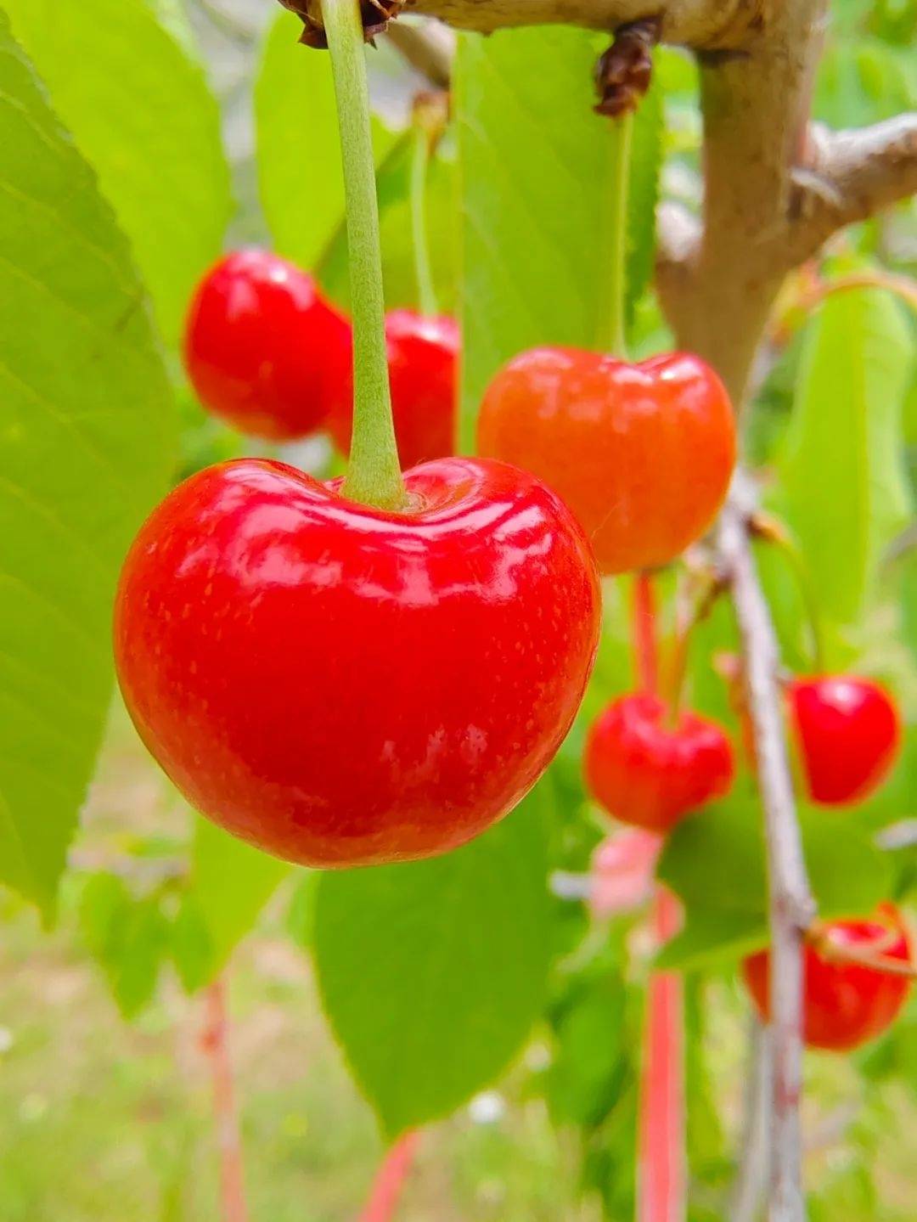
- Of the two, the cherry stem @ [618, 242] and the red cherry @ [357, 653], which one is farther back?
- the cherry stem
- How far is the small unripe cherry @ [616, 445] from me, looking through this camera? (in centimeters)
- around 13.0 cm
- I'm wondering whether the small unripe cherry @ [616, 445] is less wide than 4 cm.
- yes
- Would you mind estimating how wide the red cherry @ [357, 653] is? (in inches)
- around 0.9 in
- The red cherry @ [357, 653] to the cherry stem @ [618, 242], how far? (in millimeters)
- around 52 mm
